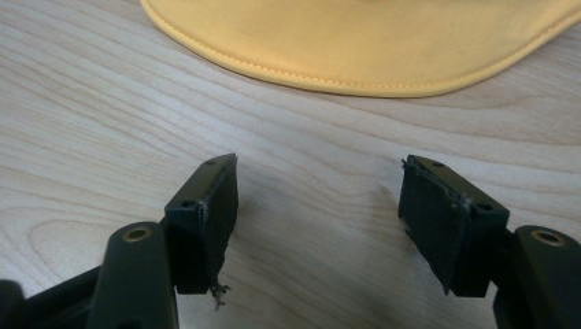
> How much distance separates the camera from the point at (x=502, y=217)? Report lengths in millimetres.
63 mm
> need distance the point at (x=76, y=100) to the point at (x=502, y=217)
Report lengths in millimetres.
158 mm
> Which one is closer up, the point at (x=76, y=100) or the point at (x=93, y=14)?
The point at (x=76, y=100)
> how far away is the point at (x=243, y=204) from the camera in this shot
Report lengths in millimetres.
109 mm
> Compute the depth difference, the point at (x=71, y=80) minus the point at (x=384, y=265). Report lengths in millimetres.
34 mm
> Let me know the depth of the point at (x=78, y=15). Report lengths in millimetres.
151 mm
